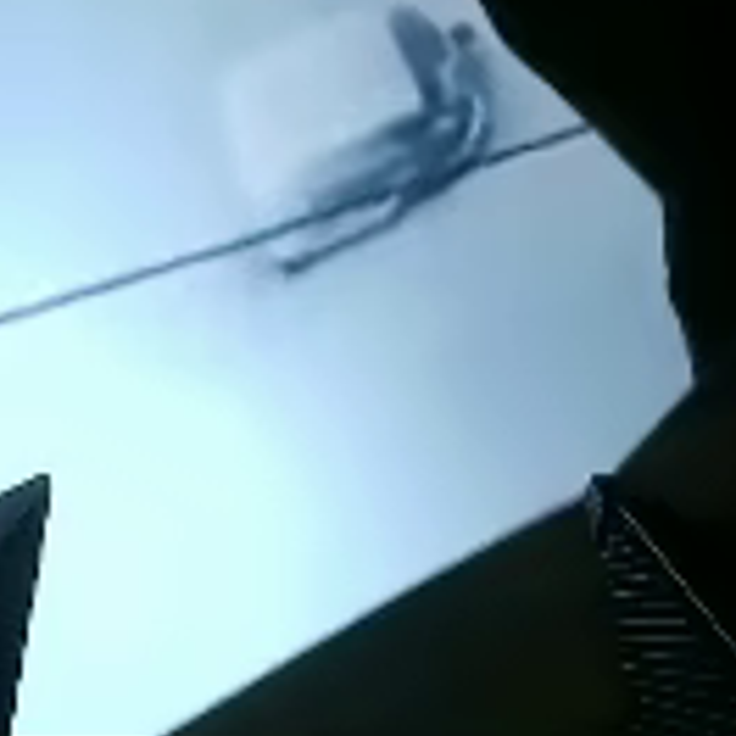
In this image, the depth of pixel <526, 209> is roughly 40 centimetres.
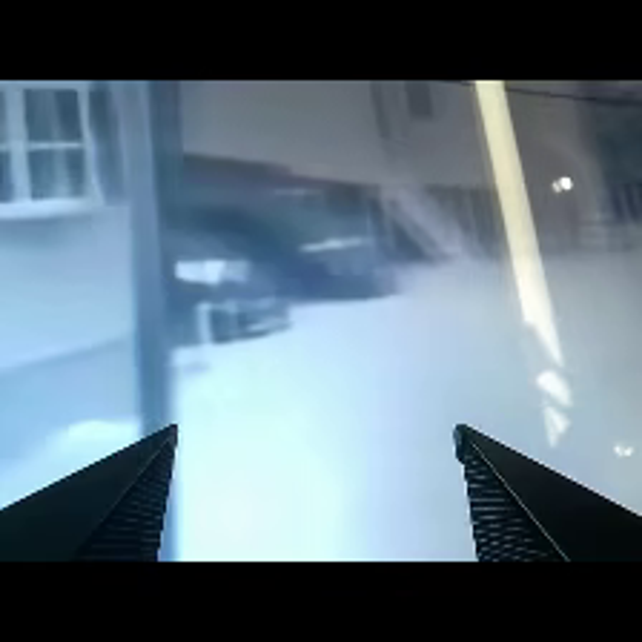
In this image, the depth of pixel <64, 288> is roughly 35 centimetres.
